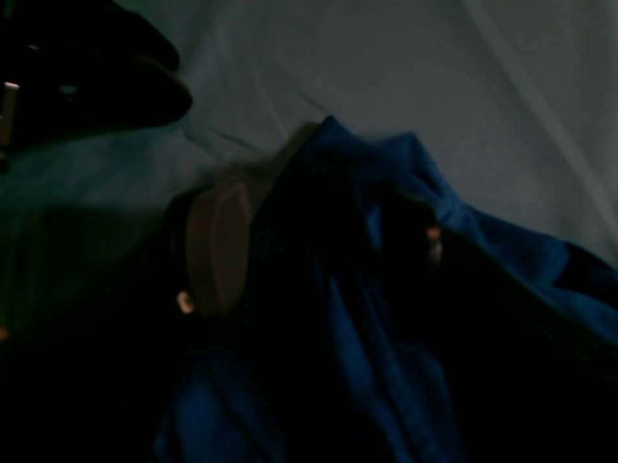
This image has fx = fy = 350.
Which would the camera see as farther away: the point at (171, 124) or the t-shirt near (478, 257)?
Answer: Between the point at (171, 124) and the t-shirt near (478, 257), the object deeper in the scene is the point at (171, 124).
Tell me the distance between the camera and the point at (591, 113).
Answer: The range from the camera to the point at (591, 113) is 7.3 inches.
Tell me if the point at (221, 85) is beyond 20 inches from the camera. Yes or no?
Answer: no
